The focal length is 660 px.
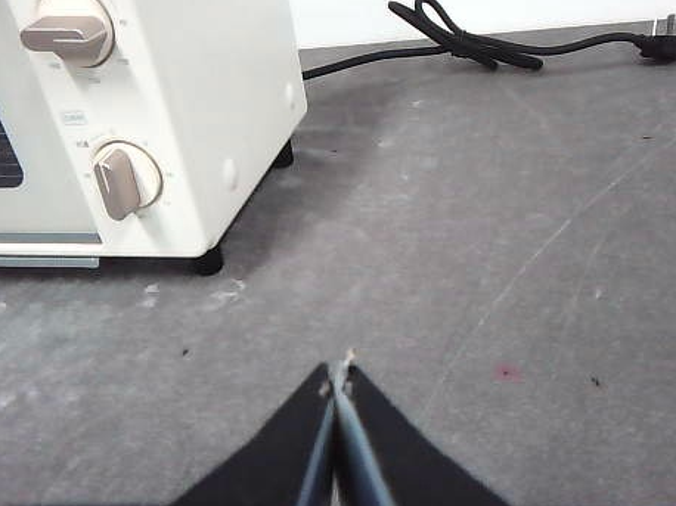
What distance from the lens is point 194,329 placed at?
1.158 ft

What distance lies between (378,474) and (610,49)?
629 millimetres

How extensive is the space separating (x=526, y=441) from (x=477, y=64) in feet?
1.512

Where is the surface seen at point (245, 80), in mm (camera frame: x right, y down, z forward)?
(-56, -105, 402)

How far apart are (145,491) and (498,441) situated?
0.142 m

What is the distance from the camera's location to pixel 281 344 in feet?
1.092

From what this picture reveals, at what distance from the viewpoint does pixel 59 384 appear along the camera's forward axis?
1.086 feet

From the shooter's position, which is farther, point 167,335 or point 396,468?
point 167,335

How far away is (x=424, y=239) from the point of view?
1.299 feet

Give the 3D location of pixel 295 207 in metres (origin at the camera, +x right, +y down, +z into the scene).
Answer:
(-0.029, -0.031, 0.452)

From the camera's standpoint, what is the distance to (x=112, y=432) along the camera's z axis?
297 mm

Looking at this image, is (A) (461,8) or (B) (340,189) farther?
(A) (461,8)

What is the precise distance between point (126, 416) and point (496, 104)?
1.291 ft

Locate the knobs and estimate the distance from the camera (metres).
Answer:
(76, 28), 0.282 metres

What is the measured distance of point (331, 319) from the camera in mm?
345

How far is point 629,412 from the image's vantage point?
267 mm

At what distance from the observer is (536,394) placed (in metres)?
0.282

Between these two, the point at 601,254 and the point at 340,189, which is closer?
the point at 601,254
